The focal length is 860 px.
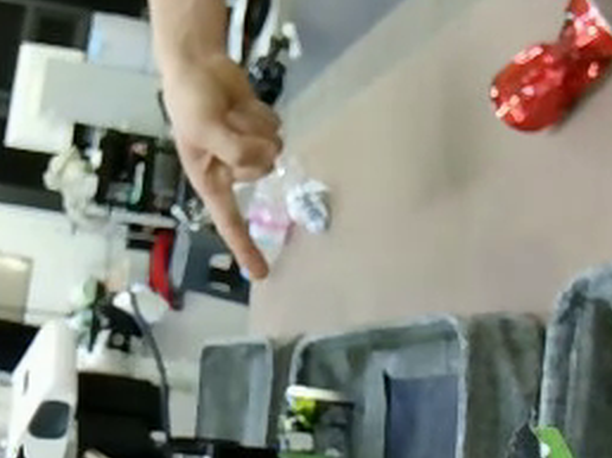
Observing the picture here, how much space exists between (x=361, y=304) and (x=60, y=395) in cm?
42.8

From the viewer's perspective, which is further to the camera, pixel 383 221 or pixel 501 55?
pixel 383 221

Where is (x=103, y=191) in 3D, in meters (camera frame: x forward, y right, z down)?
(4.195, -0.999, -0.189)

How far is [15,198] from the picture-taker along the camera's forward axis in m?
5.23

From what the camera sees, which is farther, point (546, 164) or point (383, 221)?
point (383, 221)

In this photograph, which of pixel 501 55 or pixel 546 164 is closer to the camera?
pixel 546 164

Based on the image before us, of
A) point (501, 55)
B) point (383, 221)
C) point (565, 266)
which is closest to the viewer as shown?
point (565, 266)

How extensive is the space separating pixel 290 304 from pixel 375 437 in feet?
1.08

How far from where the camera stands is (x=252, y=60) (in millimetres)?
1745

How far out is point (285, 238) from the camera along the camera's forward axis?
1125 mm

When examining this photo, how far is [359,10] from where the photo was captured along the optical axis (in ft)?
9.72

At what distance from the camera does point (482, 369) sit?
1.731ft

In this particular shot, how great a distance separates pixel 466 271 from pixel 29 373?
13.94 inches

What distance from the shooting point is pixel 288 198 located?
1.01m

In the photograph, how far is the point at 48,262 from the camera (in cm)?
520.5

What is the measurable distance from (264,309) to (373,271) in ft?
1.11

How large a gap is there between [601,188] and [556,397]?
159 mm

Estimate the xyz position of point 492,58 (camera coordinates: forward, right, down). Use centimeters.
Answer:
(69.7, 15.5, -14.1)

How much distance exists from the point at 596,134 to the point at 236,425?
2.271 ft

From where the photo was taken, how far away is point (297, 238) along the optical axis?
108.8cm

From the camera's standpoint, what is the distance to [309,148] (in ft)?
3.56

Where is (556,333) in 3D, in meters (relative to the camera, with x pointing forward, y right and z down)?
(0.458, 0.137, 0.056)

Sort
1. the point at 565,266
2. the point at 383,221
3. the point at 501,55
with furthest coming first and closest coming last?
the point at 383,221 → the point at 501,55 → the point at 565,266
